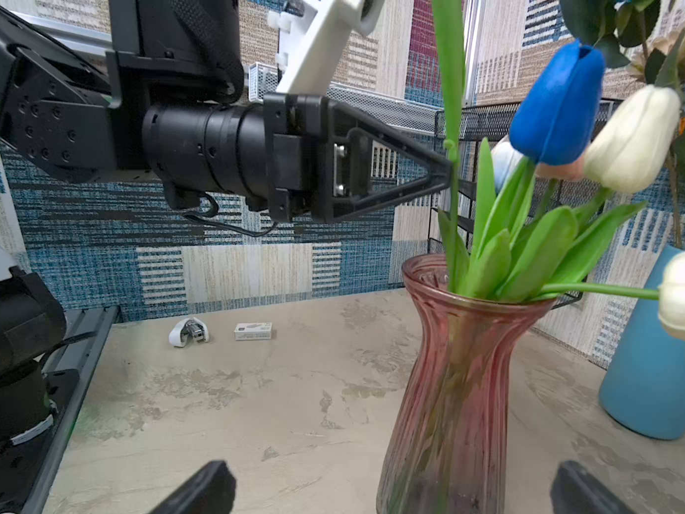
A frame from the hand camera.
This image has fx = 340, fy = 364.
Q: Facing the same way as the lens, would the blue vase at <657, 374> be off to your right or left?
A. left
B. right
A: B
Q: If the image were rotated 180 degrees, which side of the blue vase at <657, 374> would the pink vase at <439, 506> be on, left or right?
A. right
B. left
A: A
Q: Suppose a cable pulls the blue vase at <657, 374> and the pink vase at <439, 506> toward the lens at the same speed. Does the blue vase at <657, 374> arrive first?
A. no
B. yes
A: A
